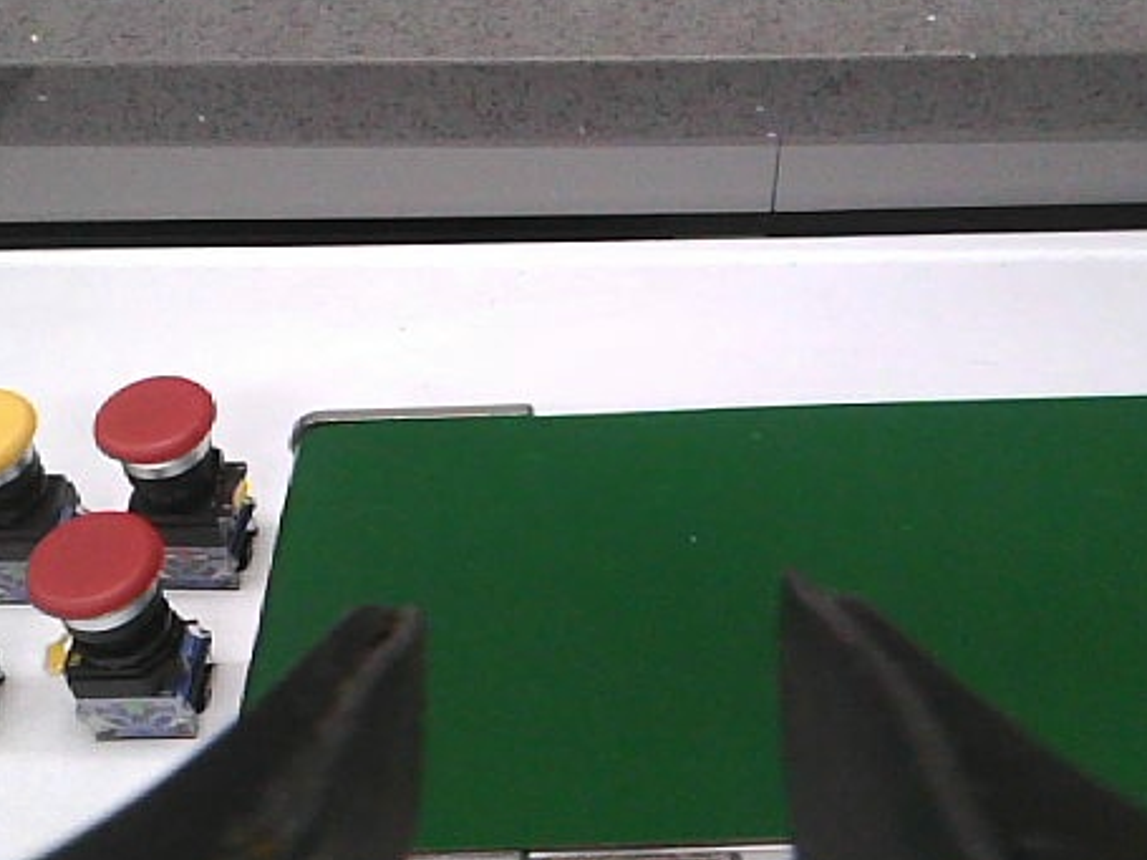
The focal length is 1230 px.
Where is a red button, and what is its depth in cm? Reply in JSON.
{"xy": [99, 561], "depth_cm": 35.8}
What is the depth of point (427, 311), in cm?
55.0
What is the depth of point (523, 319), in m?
0.544
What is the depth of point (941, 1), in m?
0.549
